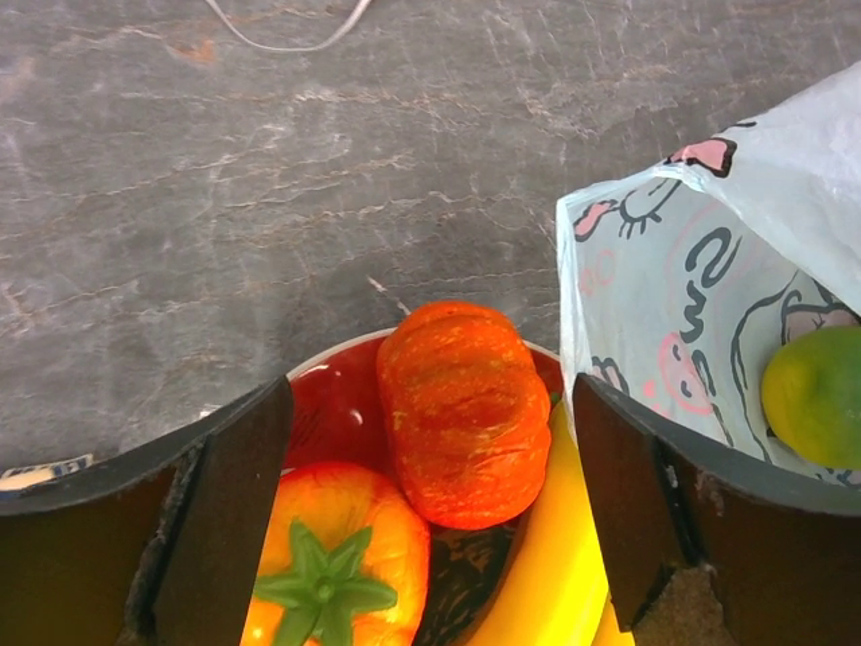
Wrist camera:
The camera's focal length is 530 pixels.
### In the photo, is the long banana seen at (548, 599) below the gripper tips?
Yes.

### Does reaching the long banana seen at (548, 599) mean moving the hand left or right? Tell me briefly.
Looks like right.

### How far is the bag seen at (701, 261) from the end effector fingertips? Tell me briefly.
Something like 16.1 centimeters.

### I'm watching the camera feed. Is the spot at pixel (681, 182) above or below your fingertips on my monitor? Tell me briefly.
The spot at pixel (681, 182) appears above the fingertips in the picture.

